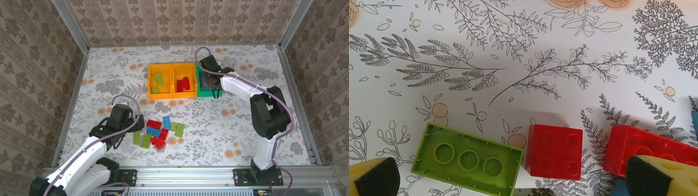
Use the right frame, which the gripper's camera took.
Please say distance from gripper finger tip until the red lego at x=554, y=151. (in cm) 5.7 cm
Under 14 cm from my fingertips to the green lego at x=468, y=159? yes
